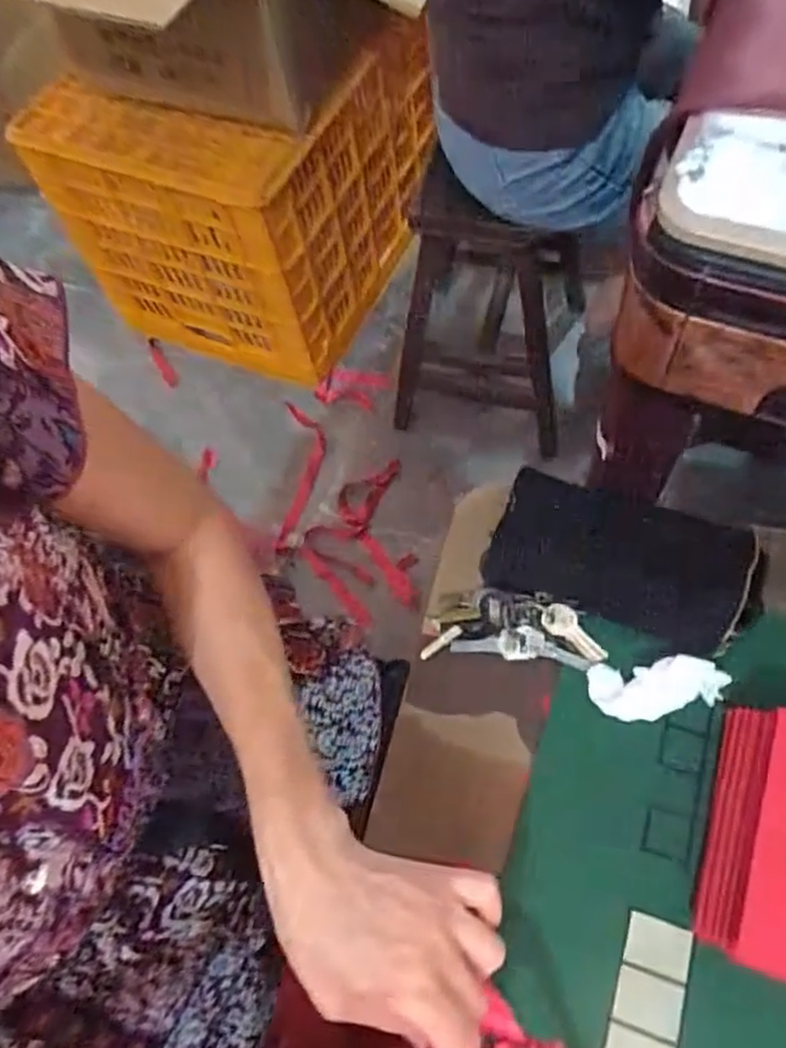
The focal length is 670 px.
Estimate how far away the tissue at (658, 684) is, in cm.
48.0
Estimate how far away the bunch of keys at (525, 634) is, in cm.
50.9
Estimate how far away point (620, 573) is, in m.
0.507
